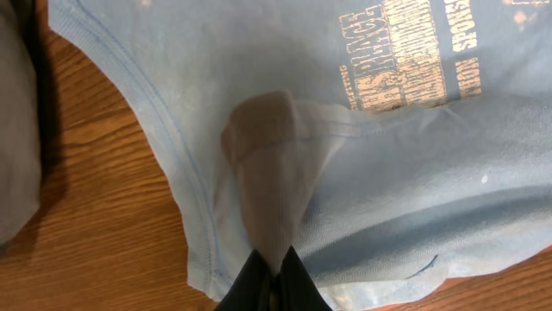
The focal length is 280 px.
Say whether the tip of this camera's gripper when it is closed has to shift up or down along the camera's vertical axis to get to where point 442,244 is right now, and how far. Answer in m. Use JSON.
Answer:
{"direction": "down", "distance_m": 0.024}

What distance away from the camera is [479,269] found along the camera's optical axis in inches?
7.73

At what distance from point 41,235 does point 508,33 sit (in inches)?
13.50

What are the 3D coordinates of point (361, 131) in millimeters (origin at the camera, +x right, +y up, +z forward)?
(53, 15, 175)

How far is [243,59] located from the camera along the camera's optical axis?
0.554 ft

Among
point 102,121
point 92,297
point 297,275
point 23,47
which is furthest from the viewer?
point 92,297

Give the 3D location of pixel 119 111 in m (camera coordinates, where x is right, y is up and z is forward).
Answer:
(-0.103, 0.029, 0.182)

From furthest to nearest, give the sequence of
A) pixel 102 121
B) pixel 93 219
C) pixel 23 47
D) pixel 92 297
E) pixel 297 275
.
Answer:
pixel 92 297 → pixel 93 219 → pixel 102 121 → pixel 23 47 → pixel 297 275

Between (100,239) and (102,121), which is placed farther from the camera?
(100,239)

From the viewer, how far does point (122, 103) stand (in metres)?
0.181

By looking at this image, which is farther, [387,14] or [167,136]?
[167,136]

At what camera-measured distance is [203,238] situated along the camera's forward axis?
207 millimetres

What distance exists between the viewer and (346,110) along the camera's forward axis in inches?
6.83

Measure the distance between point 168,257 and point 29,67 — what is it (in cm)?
15.0

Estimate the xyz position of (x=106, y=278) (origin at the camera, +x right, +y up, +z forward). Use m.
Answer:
(-0.137, -0.098, 0.222)

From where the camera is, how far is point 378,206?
17.6 cm

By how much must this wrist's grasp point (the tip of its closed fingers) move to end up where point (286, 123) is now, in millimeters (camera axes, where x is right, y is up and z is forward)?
(7, 53, 74)

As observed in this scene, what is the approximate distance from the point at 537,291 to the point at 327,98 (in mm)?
214

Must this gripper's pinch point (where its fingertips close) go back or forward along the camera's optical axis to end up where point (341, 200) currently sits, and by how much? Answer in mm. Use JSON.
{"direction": "forward", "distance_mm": 82}

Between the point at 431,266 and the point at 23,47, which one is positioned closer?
the point at 23,47

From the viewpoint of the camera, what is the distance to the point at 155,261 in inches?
8.47

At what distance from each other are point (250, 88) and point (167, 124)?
0.196ft

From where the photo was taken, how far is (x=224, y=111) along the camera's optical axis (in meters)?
0.178

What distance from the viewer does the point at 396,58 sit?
6.47 inches

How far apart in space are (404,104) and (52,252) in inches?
11.04

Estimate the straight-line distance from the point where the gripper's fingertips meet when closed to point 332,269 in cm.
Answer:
11.2

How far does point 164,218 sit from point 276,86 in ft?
0.408
